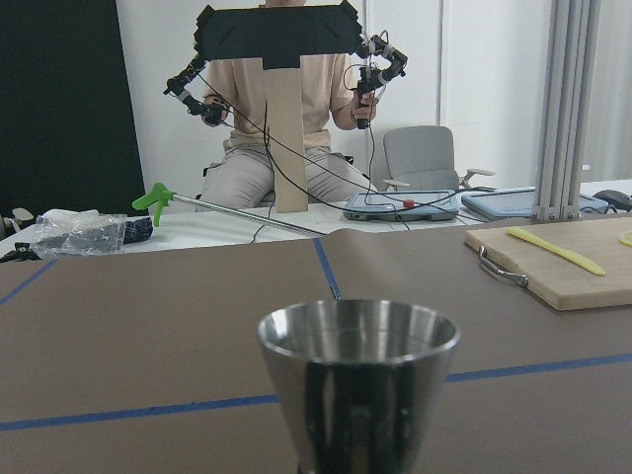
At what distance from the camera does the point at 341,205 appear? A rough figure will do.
I'd say 1.36 meters.

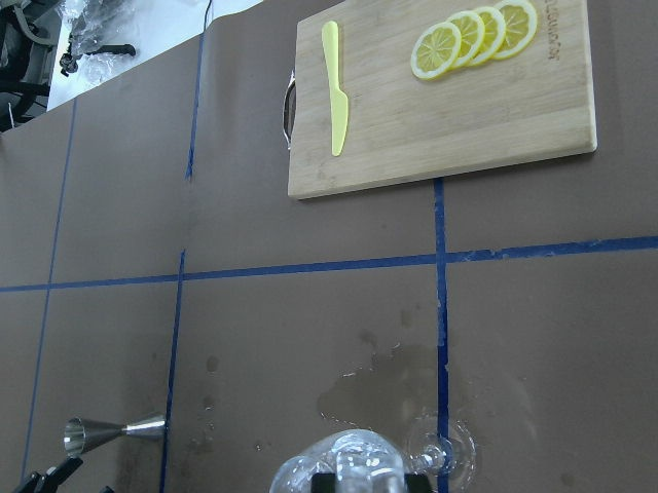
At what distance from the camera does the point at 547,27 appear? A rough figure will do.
I'd say 0.43 meters.

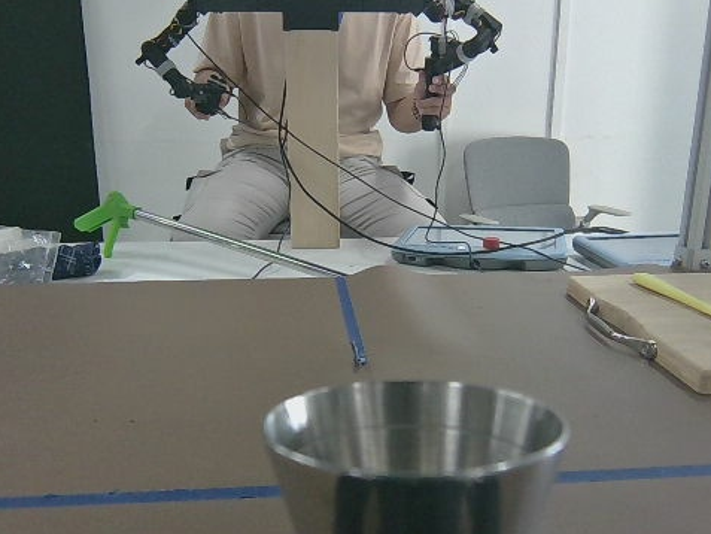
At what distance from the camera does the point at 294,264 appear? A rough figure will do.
I'd say 1.04 meters.

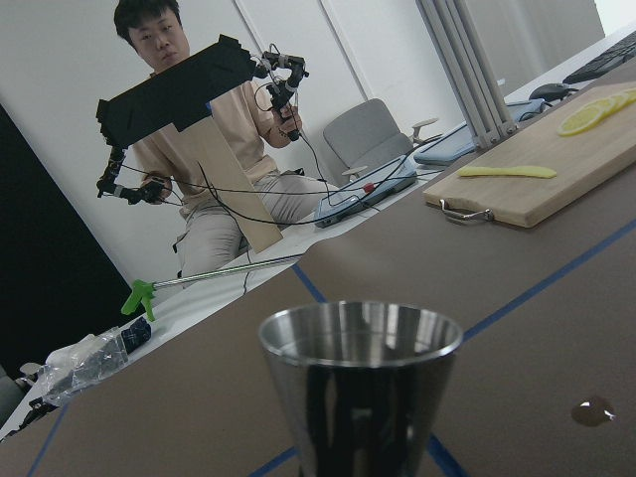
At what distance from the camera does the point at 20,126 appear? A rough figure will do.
I'd say 2.24 meters.

